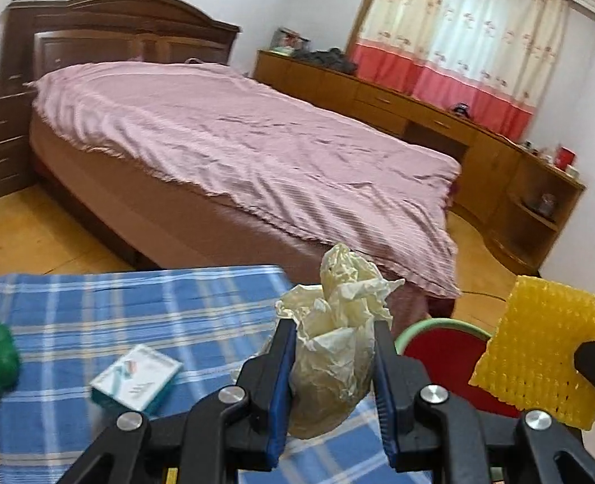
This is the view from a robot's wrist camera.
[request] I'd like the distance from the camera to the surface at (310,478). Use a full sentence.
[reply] From the viewpoint of this photo, the surface at (310,478) is 10in away.
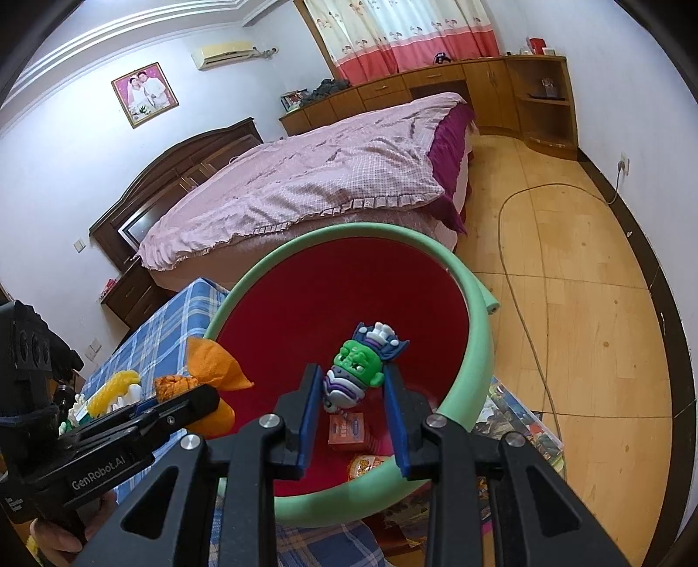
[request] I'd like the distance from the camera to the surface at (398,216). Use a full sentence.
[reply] From the viewpoint of this photo, the surface at (398,216) is 21in away.
